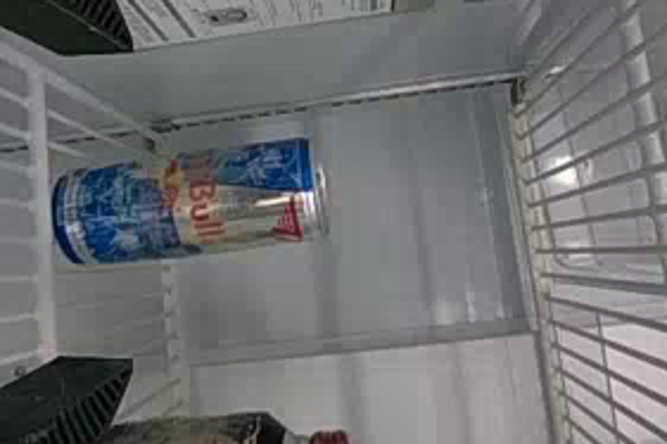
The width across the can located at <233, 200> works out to 4.9 cm.
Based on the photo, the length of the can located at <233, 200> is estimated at 13.0 cm.
